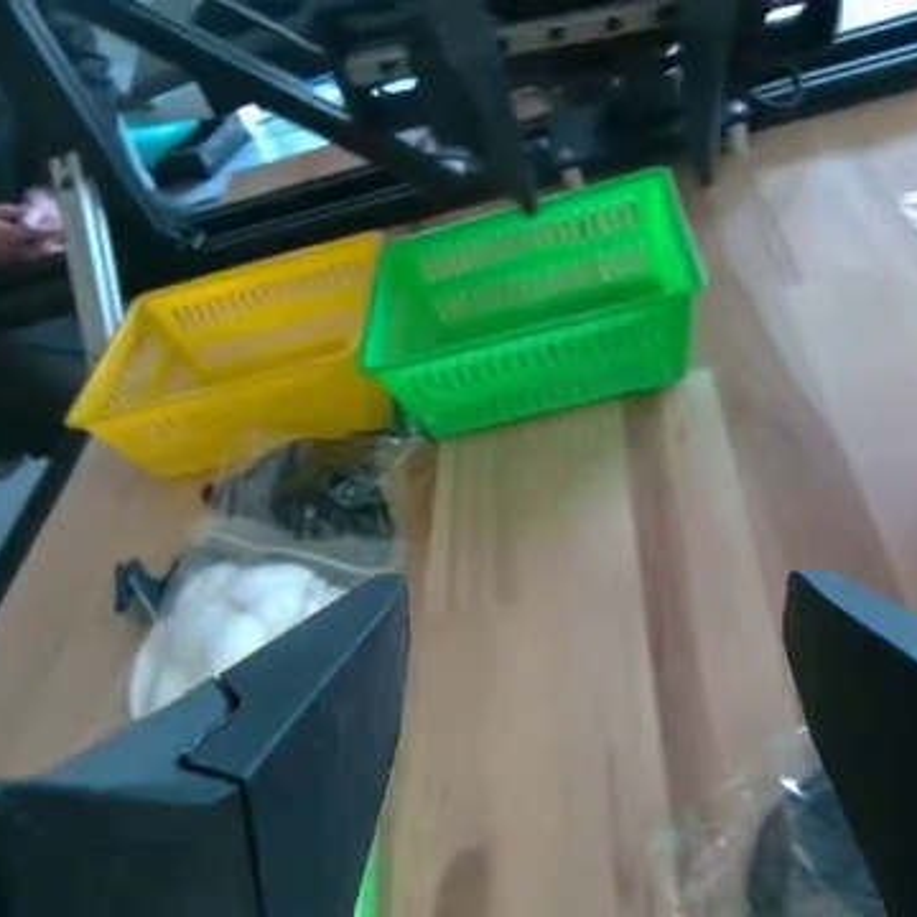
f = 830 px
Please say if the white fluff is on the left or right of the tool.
Left.
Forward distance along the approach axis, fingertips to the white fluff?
Approximately 18.0 cm.
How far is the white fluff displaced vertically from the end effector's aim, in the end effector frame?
Down: 10.8 cm.
